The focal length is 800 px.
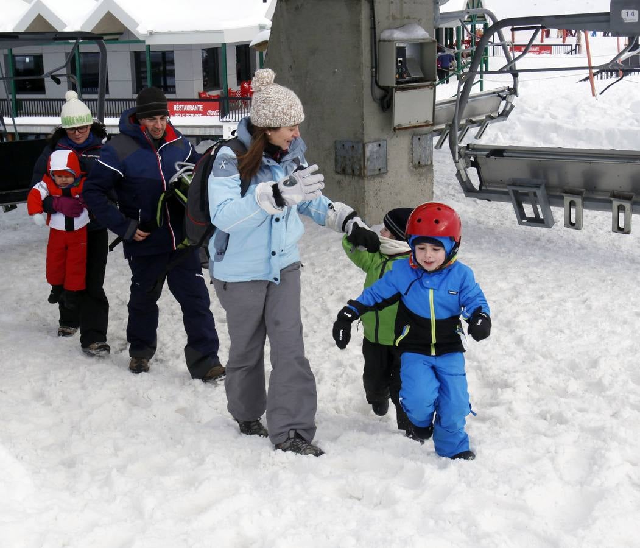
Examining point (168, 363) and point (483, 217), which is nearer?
point (168, 363)

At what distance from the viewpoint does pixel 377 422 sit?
4418mm

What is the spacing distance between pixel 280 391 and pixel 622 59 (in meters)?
5.36

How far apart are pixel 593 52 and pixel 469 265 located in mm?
32113

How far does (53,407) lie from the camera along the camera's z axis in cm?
457

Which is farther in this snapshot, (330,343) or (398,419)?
(330,343)

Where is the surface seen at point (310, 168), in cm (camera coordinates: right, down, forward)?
(-4, -44, 336)

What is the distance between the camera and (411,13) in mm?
8016

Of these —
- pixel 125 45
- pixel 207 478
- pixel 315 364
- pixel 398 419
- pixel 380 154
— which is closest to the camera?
pixel 207 478

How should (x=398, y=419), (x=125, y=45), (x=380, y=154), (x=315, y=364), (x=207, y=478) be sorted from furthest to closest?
(x=125, y=45) → (x=380, y=154) → (x=315, y=364) → (x=398, y=419) → (x=207, y=478)

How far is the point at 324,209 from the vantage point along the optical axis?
3.96 meters

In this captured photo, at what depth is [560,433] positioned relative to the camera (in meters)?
3.99

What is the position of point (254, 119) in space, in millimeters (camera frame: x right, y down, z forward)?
(-293, -690, 3570)

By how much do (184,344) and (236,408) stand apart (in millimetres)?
1758

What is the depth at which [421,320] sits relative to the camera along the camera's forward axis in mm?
3732

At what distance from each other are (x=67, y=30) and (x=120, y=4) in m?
2.68

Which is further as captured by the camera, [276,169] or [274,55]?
[274,55]

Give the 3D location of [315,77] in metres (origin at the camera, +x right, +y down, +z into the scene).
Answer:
(-0.05, -1.98, 8.07)

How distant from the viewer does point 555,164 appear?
7.38 m

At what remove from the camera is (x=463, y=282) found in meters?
3.67

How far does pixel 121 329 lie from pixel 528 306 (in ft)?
10.1

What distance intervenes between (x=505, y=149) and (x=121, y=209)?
13.7ft

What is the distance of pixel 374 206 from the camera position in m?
8.08
